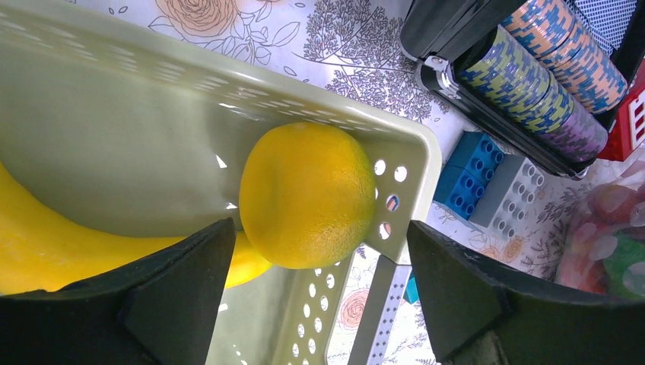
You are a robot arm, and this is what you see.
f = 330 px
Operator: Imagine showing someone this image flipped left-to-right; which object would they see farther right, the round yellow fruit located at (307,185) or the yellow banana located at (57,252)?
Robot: the yellow banana
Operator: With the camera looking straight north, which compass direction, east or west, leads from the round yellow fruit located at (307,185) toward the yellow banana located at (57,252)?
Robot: west
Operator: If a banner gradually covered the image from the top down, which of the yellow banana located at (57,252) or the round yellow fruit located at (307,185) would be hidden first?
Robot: the round yellow fruit
